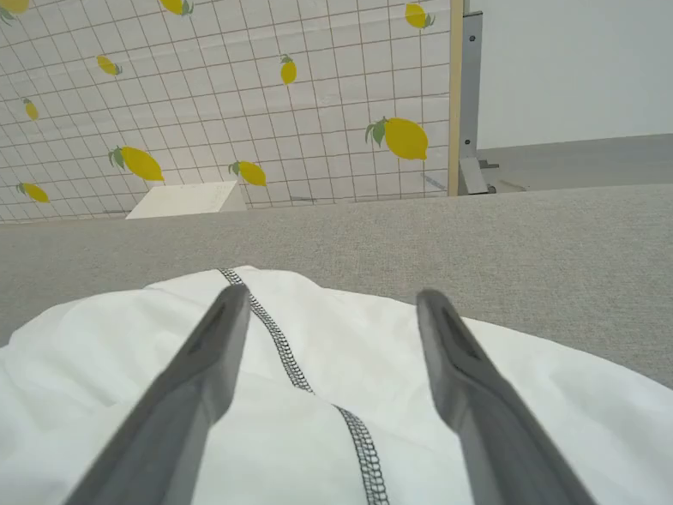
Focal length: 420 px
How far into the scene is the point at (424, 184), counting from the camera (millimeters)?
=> 892mm.
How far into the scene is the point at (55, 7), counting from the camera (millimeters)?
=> 756mm.
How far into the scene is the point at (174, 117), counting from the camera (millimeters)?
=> 871mm.
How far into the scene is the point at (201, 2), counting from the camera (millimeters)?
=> 727mm.
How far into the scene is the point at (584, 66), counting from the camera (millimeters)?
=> 888mm.
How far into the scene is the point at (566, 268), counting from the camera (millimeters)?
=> 268mm.
